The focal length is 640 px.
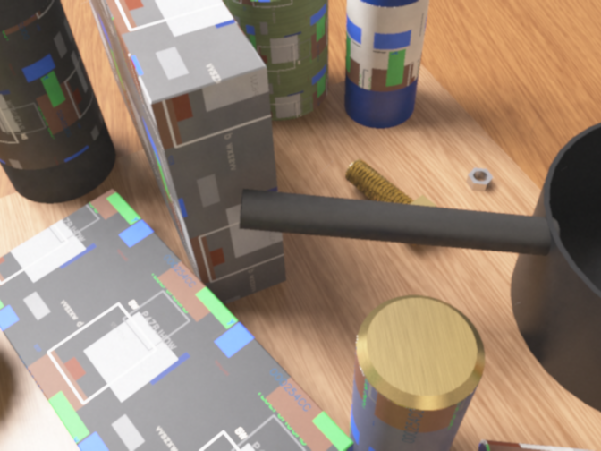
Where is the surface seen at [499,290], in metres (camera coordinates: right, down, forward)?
(0.134, 0.044, 0.438)

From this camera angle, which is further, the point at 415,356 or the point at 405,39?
the point at 405,39

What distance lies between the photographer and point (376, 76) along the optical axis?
19.50 inches

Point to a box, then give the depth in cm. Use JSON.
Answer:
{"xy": [199, 130], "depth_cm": 31.3}

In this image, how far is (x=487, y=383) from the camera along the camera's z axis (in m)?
0.40

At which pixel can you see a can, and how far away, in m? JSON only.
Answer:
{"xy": [413, 375], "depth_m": 0.259}

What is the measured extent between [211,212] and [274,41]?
177 mm

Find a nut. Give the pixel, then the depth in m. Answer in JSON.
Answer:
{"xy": [480, 175], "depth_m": 0.498}

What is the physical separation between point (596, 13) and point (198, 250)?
478 mm

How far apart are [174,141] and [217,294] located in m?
0.14

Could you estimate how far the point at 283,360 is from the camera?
411 millimetres

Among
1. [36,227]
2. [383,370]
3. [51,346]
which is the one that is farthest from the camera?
[36,227]

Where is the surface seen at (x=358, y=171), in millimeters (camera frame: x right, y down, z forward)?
(43, -40, 478)

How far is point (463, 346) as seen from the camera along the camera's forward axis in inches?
10.48

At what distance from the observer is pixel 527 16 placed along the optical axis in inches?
24.79

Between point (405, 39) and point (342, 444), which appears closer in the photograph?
point (342, 444)

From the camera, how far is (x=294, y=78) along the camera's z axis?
0.51 m

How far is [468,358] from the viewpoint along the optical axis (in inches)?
10.35

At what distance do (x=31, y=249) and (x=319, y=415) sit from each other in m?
0.22

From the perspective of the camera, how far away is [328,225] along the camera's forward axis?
0.34 m
